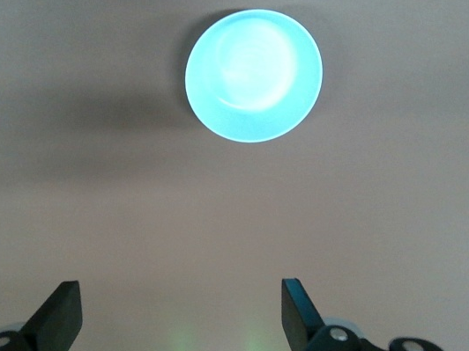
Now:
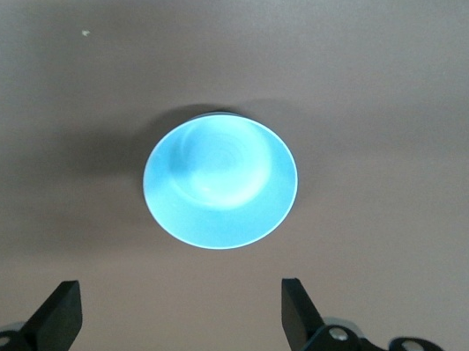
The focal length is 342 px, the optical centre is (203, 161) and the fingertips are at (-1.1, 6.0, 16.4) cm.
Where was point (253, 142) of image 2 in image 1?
[282, 46]
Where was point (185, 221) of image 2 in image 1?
[219, 118]
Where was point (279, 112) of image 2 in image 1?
[307, 17]
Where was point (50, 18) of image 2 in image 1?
out of view
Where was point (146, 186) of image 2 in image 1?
[187, 79]
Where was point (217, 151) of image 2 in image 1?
[249, 56]
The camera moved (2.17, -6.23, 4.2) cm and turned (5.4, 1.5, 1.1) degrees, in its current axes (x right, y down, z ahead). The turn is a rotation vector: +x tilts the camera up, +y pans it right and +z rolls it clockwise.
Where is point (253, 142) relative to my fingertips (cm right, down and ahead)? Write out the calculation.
Match in image 1: (282, 46)
Lens distortion: small
Without the rotation = (282, 46) rotated by (-5.4, -1.5, -1.1) degrees = (269, 80)
Shift in y = 80 - 142 = -62 px
Pixels from centre = 80 - 161 = -81 px
Depth = (focal length * move down - pixels from centre * move ahead) / shift = (342 * (-6.23) - (-81) * 4.2) / (-62) = (-2130.66 - (-340.2)) / (-62) = -1790.46 / (-62) = 28.9 cm
Right of the camera = (x - centre x) * depth / focal length = (253 - 203) * 28.9 / 342 = 4.2 cm
Down from the camera = (y - centre y) * depth / focal length = (142 - 161) * 28.9 / 342 = -1.6 cm
From the fingertips = (right, down, depth) - fingertips = (4.2, -1.6, 28.9) - (-1.1, 6.0, 16.4) = (5.3, -7.6, 12.5) cm
Between the fingers? no
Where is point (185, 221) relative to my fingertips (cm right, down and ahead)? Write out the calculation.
Match in image 1: (219, 118)
Lens distortion: small
Without the rotation = (219, 118) rotated by (-5.4, -1.5, -1.1) degrees = (209, 150)
Shift in y = 150 - 221 = -71 px
Pixels from centre = 150 - 161 = -11 px
Depth = (focal length * move down - pixels from centre * move ahead) / shift = (342 * (-6.23) - (-11) * 4.2) / (-71) = (-2130.66 - (-46.2)) / (-71) = -2084.46 / (-71) = 29.4 cm
Right of the camera = (x - centre x) * depth / focal length = (185 - 203) * 29.4 / 342 = -1.5 cm
Down from the camera = (y - centre y) * depth / focal length = (221 - 161) * 29.4 / 342 = 5.2 cm
From the fingertips = (right, down, depth) - fingertips = (-1.5, 5.2, 29.4) - (-1.1, 6.0, 16.4) = (-0.4, -0.8, 13.0) cm
Between the fingers? no
